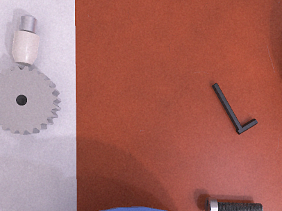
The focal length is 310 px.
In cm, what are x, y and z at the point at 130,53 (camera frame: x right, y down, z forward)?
(-0.8, -4.2, 25.4)

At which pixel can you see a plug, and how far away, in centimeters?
(26,41), 23.0 centimeters

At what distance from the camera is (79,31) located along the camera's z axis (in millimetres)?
252

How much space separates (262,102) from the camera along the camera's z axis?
0.26 metres

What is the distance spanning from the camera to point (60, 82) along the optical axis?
0.25 m

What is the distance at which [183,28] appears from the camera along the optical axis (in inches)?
10.23

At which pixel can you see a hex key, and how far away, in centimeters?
[231, 113], 25.3 centimeters

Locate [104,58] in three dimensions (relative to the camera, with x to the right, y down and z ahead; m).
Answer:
(-0.030, -0.037, 0.252)

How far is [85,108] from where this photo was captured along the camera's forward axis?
247mm

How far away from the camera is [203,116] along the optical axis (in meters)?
0.26

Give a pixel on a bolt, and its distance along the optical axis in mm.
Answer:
[230,207], 240 mm

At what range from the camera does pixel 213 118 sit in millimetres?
256

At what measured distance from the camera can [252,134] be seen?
0.26 m

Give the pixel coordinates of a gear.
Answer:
[14,97]
